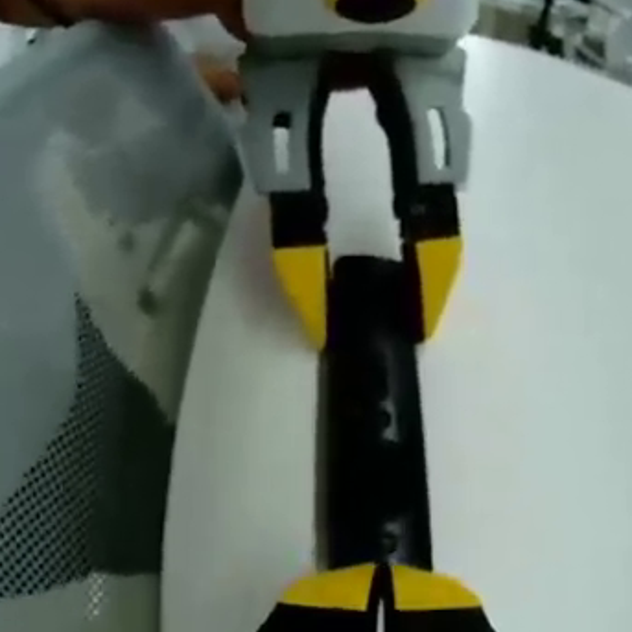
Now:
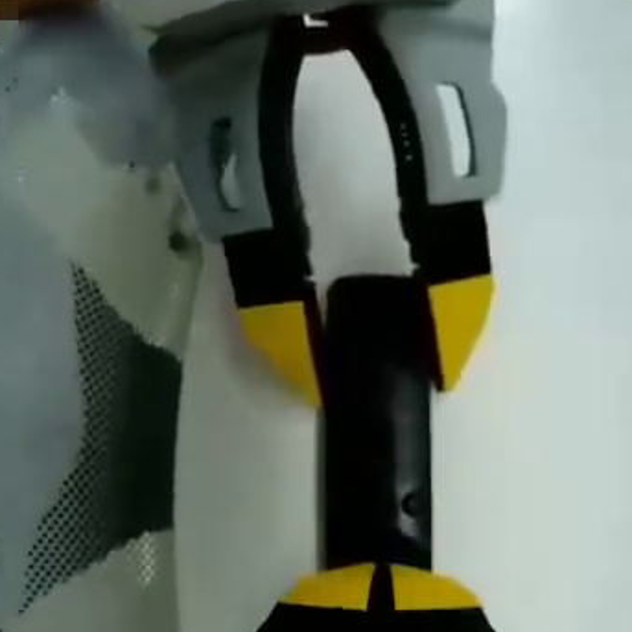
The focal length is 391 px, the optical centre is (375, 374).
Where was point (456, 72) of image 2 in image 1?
[439, 100]
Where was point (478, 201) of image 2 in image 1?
[450, 184]
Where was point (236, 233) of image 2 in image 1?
[281, 190]
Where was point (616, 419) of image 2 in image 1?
[575, 368]
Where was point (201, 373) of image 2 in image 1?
[218, 323]
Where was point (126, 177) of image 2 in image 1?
[108, 226]
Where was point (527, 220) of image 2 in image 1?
[488, 227]
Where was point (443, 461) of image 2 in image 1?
[432, 394]
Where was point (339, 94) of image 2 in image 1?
[338, 137]
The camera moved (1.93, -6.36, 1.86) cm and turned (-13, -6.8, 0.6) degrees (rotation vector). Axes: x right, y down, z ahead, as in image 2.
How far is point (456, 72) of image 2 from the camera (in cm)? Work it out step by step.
Match in image 1: (439, 100)
Lens distortion: too large to triangulate
Depth ≈ 7.7 cm
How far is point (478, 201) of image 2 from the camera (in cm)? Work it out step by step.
Match in image 1: (450, 184)
Lens distortion: too large to triangulate
Depth ≈ 9.9 cm
